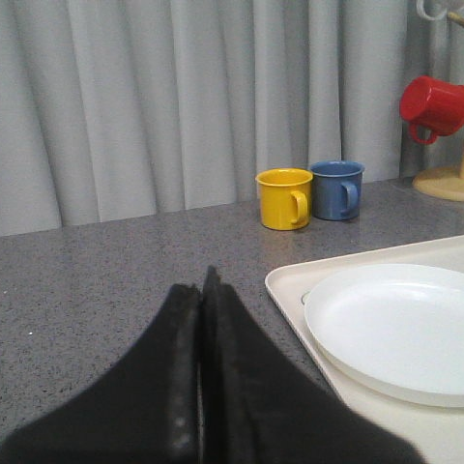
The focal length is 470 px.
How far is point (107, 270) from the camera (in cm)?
58.4
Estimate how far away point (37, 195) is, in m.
0.705
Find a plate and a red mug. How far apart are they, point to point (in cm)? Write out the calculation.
Plate: pixel (420, 333), depth ≈ 41.2 cm
Red mug: pixel (436, 105), depth ≈ 67.3 cm
Offset across the image ≈ 29.0 cm
Depth offset = 67.3 − 41.2 = 26.1 cm
Straight-line distance = √(offset across the image² + depth offset²) = √(29.0² + 26.1²) = 39.0 cm
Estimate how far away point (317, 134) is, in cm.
77.7
